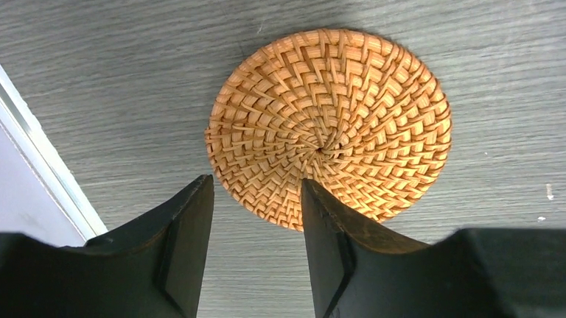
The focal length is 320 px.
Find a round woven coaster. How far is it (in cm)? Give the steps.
Location: (332, 108)
Opposite edges: (206, 142), (450, 114)
Size in pixels = √((450 − 206)² + (142 − 114)²) = 246 px
Actual size ≈ 10.6 cm
Distance from the camera = focal length × actual size / size in pixels = 320 × 10.6 / 246 = 13.8 cm
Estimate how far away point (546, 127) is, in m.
0.13
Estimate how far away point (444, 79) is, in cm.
12.6
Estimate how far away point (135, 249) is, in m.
0.06
